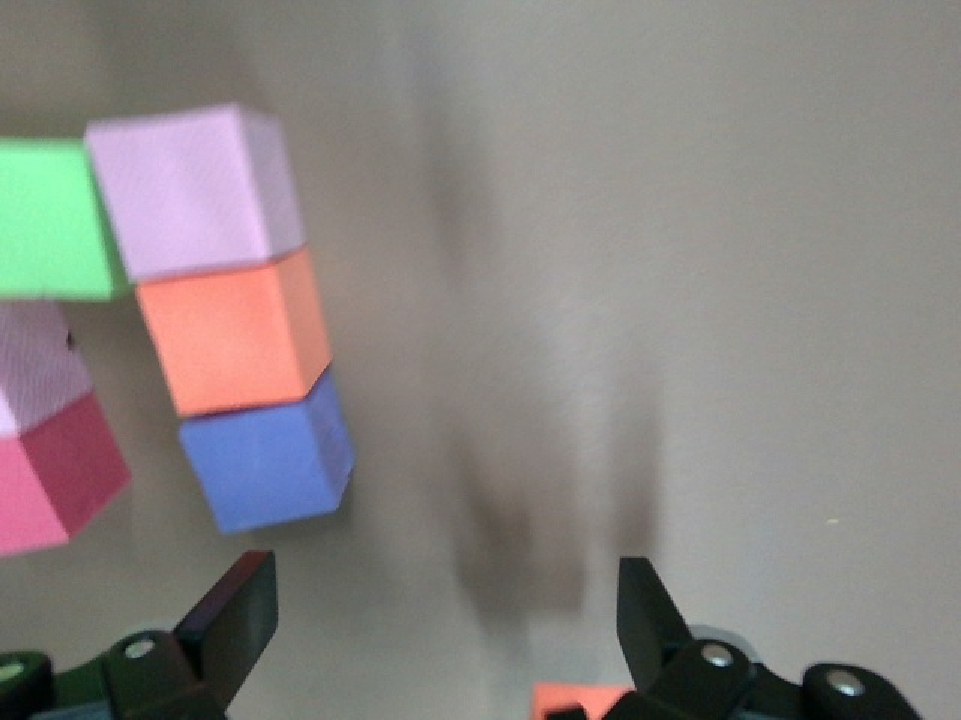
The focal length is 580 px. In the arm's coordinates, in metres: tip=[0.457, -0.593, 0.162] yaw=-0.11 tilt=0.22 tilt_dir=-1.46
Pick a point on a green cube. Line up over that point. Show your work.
Green cube: at (53, 218)
Going straight down, the gripper lands at: (451, 388)
Gap right in the picture ≈ -0.156 m
Gap up in the picture ≈ 0.098 m
Picture right, in the arm's axes = (cos(yaw), sin(yaw)) = (cos(-0.11), sin(-0.11)) = (0.994, -0.110)
Picture up, in the arm's axes = (-sin(yaw), cos(yaw)) = (0.110, 0.994)
Move = gap right * picture right + gap up * picture up = -0.156 * (0.994, -0.110) + 0.098 * (0.110, 0.994) = (-0.144, 0.115) m
Goal = tip + move = (0.457, -0.593) + (-0.144, 0.115) = (0.313, -0.478) m
Distance to move = sqrt((-0.144)^2 + 0.115^2) = 0.184 m
Lined up to begin with (within 0.02 m)? 0.184 >= 0.02, so no
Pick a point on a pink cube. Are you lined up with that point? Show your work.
Pink cube: at (54, 477)
Going straight down, the gripper lands at: (451, 388)
Gap right in the picture ≈ -0.190 m
Gap up in the picture ≈ -0.022 m
Picture right, in the arm's axes = (cos(yaw), sin(yaw)) = (cos(-0.11), sin(-0.11)) = (0.994, -0.110)
Picture up, in the arm's axes = (-sin(yaw), cos(yaw)) = (0.110, 0.994)
Move = gap right * picture right + gap up * picture up = -0.190 * (0.994, -0.110) + (-0.022) * (0.110, 0.994) = (-0.191, -0.001) m
Goal = tip + move = (0.457, -0.593) + (-0.191, -0.001) = (0.266, -0.594) m
Distance to move = sqrt((-0.191)^2 + (-0.001)^2) = 0.191 m
Lined up (within 0.02 m)? 0.191 >= 0.02, so no
